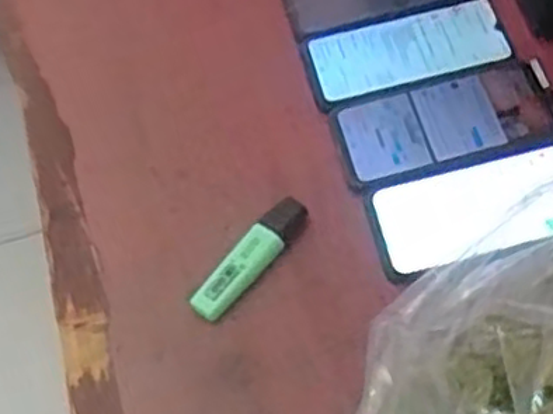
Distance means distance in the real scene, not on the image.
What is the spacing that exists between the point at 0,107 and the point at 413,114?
1.229 metres

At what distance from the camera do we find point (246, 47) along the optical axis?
717 millimetres

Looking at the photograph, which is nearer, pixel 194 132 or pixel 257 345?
pixel 257 345

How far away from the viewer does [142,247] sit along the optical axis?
2.091ft

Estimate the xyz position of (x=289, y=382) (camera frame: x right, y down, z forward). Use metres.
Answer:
(0.009, 0.117, 0.560)

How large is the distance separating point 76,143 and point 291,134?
0.566 feet

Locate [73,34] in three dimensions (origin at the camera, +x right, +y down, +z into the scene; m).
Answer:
(-0.176, -0.150, 0.794)

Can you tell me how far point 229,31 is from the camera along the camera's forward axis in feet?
2.407

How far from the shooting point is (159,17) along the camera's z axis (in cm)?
77.5

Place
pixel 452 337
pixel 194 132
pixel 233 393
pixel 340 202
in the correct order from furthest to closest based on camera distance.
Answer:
pixel 194 132 > pixel 340 202 > pixel 233 393 > pixel 452 337

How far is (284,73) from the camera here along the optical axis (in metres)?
0.689

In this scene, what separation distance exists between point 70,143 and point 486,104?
1.060ft

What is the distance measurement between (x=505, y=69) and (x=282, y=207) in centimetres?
20.6

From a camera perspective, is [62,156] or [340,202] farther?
[62,156]

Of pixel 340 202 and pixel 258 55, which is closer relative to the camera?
pixel 340 202

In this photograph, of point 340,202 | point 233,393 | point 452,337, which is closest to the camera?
point 452,337

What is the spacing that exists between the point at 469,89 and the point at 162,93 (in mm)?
251

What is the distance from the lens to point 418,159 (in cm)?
62.2

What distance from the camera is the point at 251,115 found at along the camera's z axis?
678 mm

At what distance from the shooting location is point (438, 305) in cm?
46.6

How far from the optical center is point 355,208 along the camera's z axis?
2.024 ft

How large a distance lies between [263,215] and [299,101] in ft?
0.341

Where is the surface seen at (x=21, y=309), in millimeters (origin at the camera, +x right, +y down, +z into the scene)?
(-475, 196, 1650)
